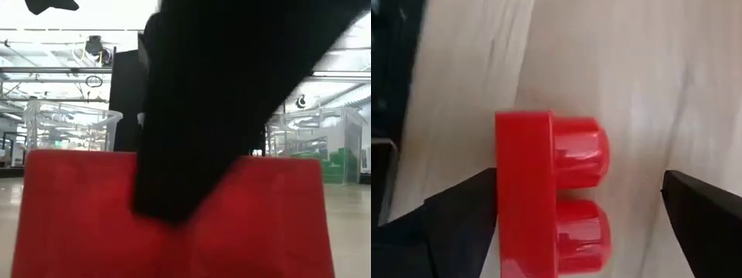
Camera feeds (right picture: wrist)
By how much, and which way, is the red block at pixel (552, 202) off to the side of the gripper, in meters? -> About 0.012 m left, I think.
